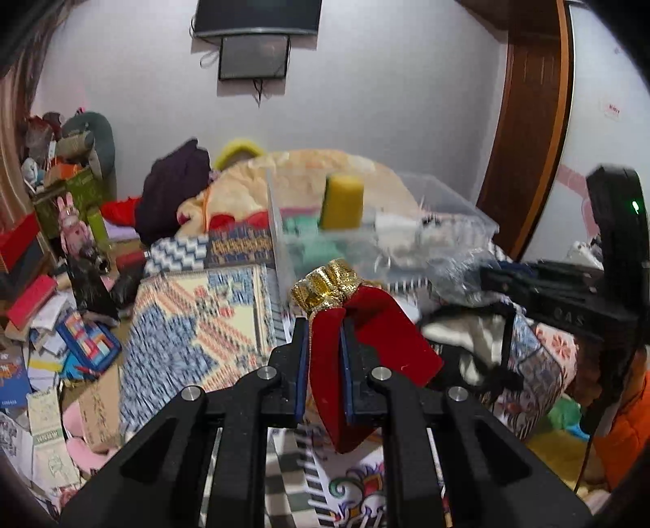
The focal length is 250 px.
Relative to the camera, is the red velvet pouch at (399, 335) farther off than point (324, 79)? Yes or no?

No.

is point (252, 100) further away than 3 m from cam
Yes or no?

No.

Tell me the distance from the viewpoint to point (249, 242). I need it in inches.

~12.2 in.

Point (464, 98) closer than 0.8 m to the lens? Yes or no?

No.

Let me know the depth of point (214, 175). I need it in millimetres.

~846 mm.

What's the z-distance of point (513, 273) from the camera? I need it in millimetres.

~144 mm.

